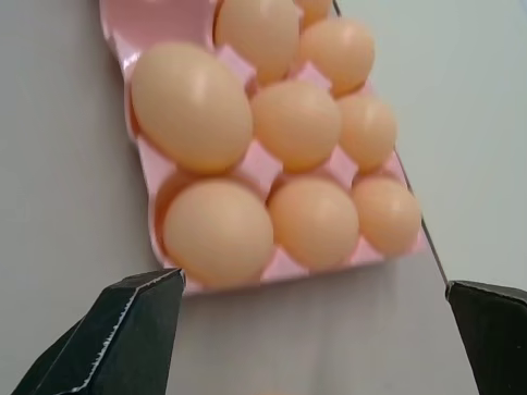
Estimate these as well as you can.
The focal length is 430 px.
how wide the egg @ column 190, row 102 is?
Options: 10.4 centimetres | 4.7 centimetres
4.7 centimetres
